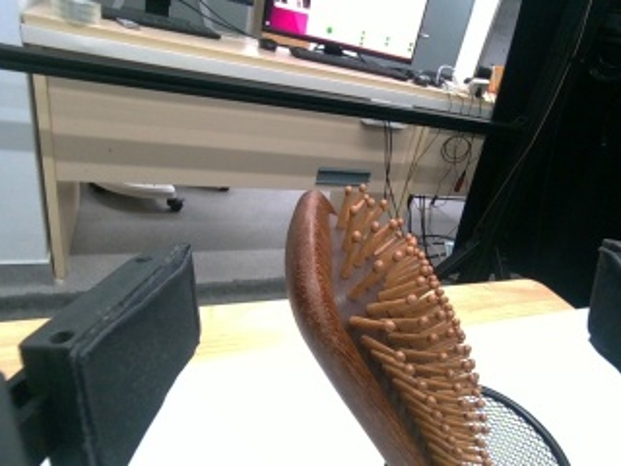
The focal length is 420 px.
- Give me the range from the camera to the spot at <90, 226>. Tell me briefly.
- In this image, the depth of the spot at <90, 226> is roughly 167.2cm.
- Point to the brush. Answer "NOT_FOUND" if you can't see it.
- <365, 329>
